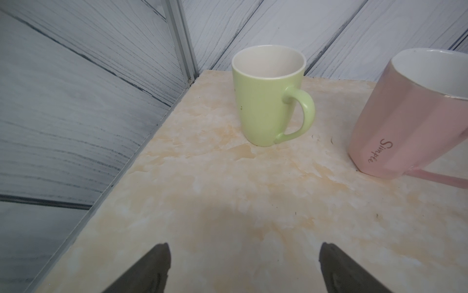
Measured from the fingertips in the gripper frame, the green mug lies 2.8 cm right, 5.8 cm up and 11.4 cm forward.
